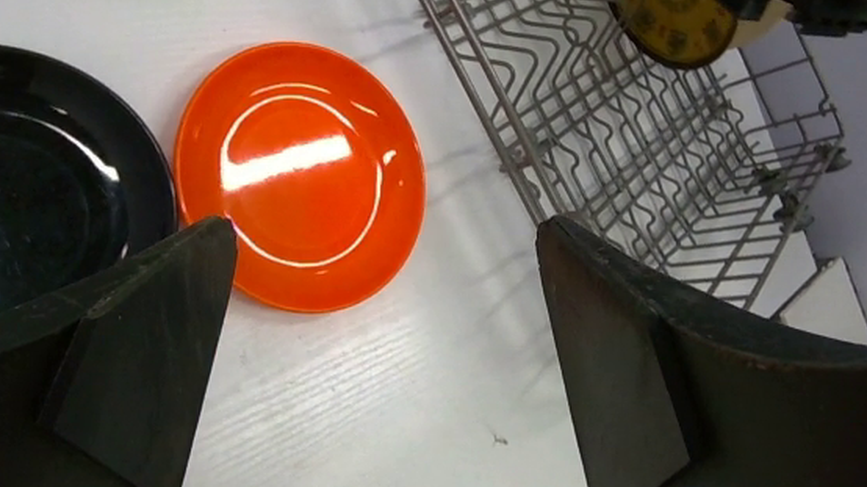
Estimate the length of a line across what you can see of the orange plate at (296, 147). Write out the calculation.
Physical span ≈ 14.9 cm
Edges: (218, 67), (385, 282)
Span in the image = √((385 − 218)² + (282 − 67)²) = 272 px
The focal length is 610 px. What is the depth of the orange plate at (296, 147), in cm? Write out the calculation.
Depth = focal length × physical span ÷ span in the image = 610 × 14.9 ÷ 272 = 33.4 cm
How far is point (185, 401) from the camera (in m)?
0.115
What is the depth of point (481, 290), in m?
0.410
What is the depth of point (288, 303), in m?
0.313
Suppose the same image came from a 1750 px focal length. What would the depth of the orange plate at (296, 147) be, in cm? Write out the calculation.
Depth = focal length × physical span ÷ span in the image = 1750 × 14.9 ÷ 272 = 95.9 cm
